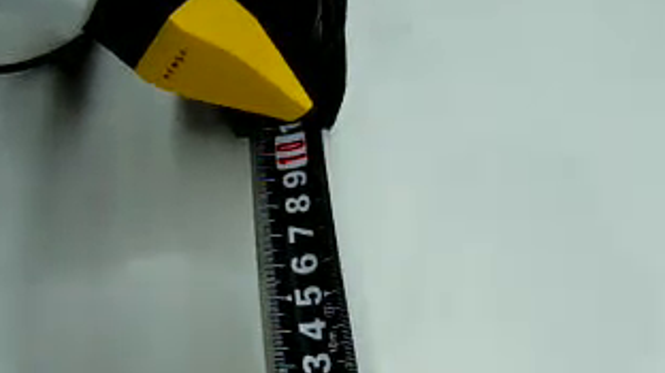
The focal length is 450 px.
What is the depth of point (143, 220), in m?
0.155
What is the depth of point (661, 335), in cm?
13.7
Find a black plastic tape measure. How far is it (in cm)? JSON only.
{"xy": [310, 344], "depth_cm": 11.8}
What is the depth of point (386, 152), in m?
0.163
